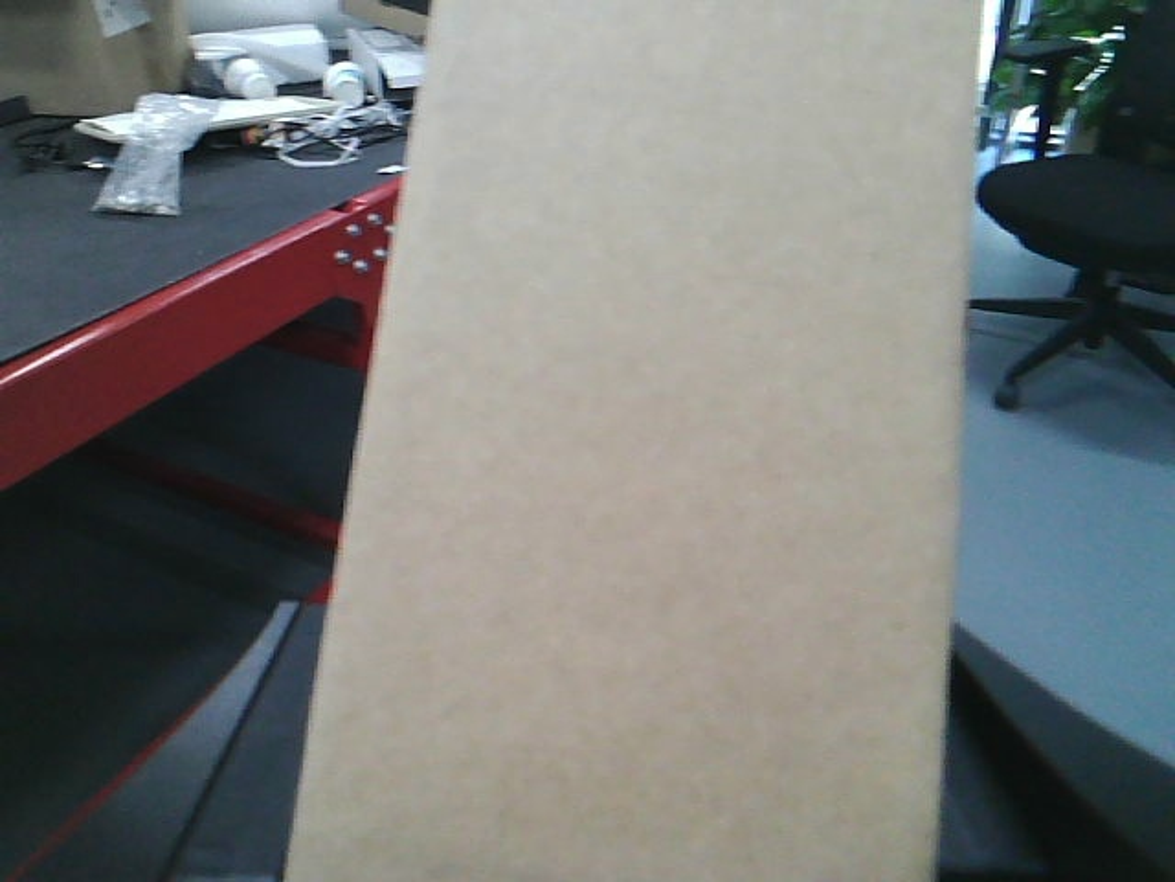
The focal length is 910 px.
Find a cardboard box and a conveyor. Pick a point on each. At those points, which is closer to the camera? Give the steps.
Cardboard box: at (661, 441), depth: about 7.9 cm
Conveyor: at (112, 276), depth: about 94.3 cm
Comparison: 7.9 < 94.3
Answer: cardboard box
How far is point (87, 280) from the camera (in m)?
0.94
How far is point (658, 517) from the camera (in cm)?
7.7
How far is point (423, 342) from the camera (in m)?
0.08
